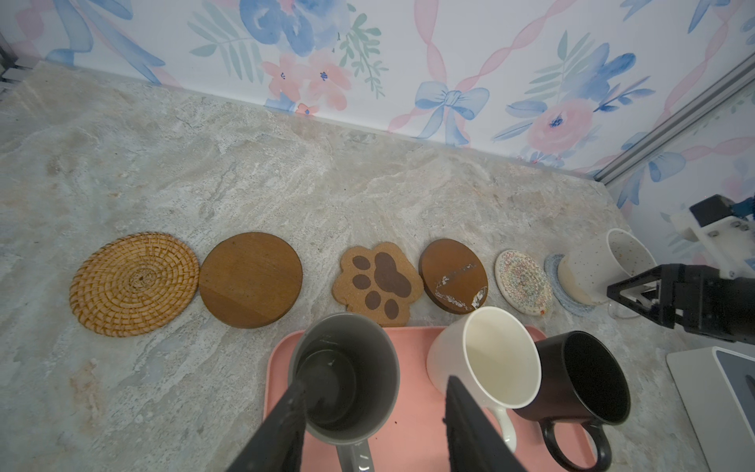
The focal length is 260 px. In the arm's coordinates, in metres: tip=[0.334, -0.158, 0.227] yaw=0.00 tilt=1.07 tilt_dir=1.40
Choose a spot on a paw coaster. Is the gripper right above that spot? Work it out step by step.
Paw coaster: at (378, 282)
Spot straight below the gripper: (312, 411)
Error right in the picture ≈ 0.068 m
Error up in the picture ≈ 0.135 m
Picture right, in the arm's axes = (cos(yaw), sin(yaw)) = (cos(0.00), sin(0.00)) = (1.000, 0.000)
Picture up, in the arm's axes = (-sin(yaw), cos(yaw)) = (0.000, 1.000)
Move = error right · picture right + error up · picture up = 0.068 · (1.000, 0.000) + 0.135 · (0.000, 1.000) = (0.068, 0.135) m
Target = tip + move = (0.334, -0.158) + (0.068, 0.135) = (0.402, -0.023) m
Length of the move = √(0.068² + 0.135²) = 0.151 m
Lined up (within 0.02 m)? 0.151 ≥ 0.02, so no
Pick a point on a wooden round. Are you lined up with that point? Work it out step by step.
Wooden round: at (250, 274)
Spot straight below the gripper: (312, 411)
Error right in the picture ≈ -0.085 m
Error up in the picture ≈ 0.124 m
Picture right, in the arm's axes = (cos(yaw), sin(yaw)) = (cos(0.00), sin(0.00)) = (1.000, 0.000)
Picture up, in the arm's axes = (-sin(yaw), cos(yaw)) = (0.000, 1.000)
Move = error right · picture right + error up · picture up = -0.085 · (1.000, 0.000) + 0.124 · (0.000, 1.000) = (-0.085, 0.124) m
Target = tip + move = (0.334, -0.158) + (-0.085, 0.124) = (0.249, -0.034) m
Length of the move = √((-0.085)² + 0.124²) = 0.150 m
Lined up (within 0.02 m)? 0.150 ≥ 0.02, so no
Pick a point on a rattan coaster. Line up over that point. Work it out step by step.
Rattan coaster: at (135, 282)
Spot straight below the gripper: (312, 411)
Error right in the picture ≈ -0.191 m
Error up in the picture ≈ 0.104 m
Picture right, in the arm's axes = (cos(yaw), sin(yaw)) = (cos(0.00), sin(0.00)) = (1.000, 0.000)
Picture up, in the arm's axes = (-sin(yaw), cos(yaw)) = (0.000, 1.000)
Move = error right · picture right + error up · picture up = -0.191 · (1.000, 0.000) + 0.104 · (0.000, 1.000) = (-0.191, 0.104) m
Target = tip + move = (0.334, -0.158) + (-0.191, 0.104) = (0.143, -0.054) m
Length of the move = √((-0.191)² + 0.104²) = 0.217 m
Lined up before moving (within 0.02 m)? 0.217 ≥ 0.02, so no
